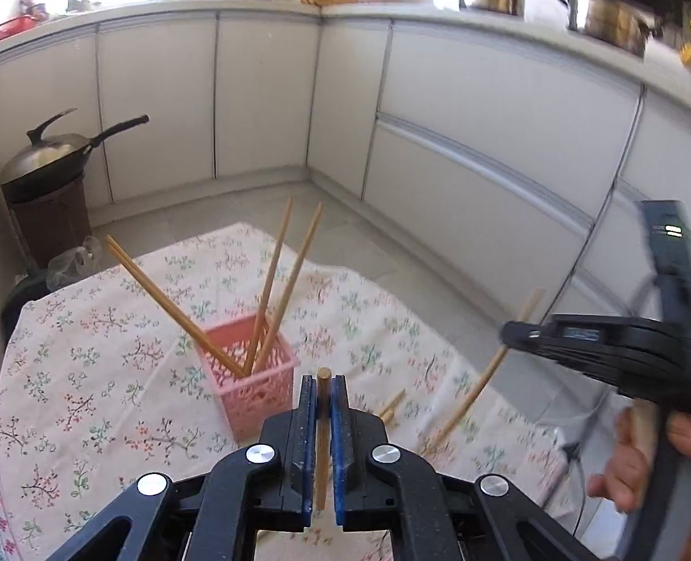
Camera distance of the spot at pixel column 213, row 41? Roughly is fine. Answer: Around 889 mm
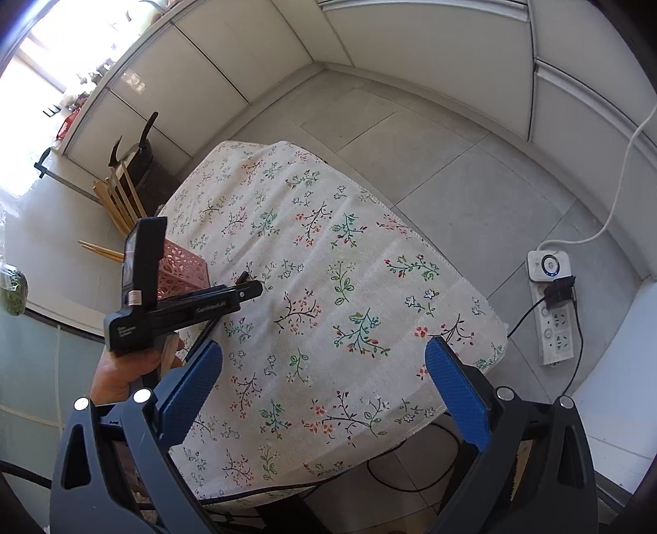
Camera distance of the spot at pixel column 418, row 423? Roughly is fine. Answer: Around 177 mm
